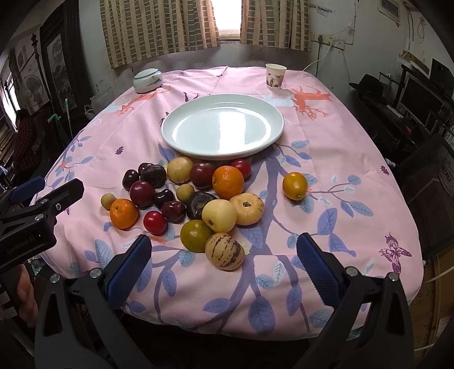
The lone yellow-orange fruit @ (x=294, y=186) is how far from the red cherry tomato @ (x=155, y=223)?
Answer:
7.5 in
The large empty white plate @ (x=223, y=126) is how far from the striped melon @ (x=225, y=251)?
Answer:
11.1 in
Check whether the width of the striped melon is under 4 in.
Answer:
yep
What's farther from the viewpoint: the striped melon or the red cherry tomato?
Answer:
the red cherry tomato
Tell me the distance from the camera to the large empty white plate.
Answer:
14.3 in
